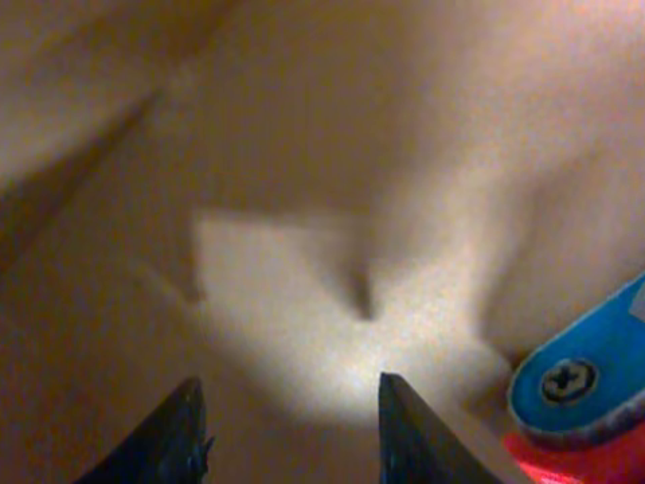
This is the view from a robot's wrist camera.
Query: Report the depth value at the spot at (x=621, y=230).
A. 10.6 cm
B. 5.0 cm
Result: A
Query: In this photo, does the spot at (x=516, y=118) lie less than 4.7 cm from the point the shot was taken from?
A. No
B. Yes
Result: A
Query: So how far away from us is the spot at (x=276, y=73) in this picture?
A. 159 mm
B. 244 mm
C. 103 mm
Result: C
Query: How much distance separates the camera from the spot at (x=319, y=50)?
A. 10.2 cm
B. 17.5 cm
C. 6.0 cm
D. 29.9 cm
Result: A
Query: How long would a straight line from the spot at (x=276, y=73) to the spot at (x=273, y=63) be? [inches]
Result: 0.1 in
